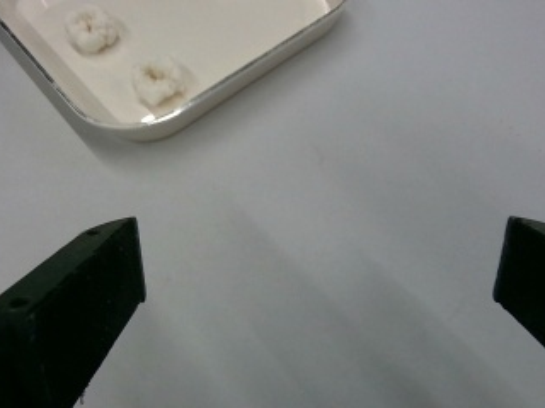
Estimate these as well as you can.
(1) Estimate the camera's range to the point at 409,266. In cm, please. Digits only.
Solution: 13.6
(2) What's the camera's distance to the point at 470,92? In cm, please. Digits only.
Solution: 17.5
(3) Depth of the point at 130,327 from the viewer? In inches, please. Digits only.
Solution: 5.0
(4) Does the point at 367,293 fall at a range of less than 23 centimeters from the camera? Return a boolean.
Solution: True
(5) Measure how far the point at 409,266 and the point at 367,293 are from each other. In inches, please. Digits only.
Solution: 0.8
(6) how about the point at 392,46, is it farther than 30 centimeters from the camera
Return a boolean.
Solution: False
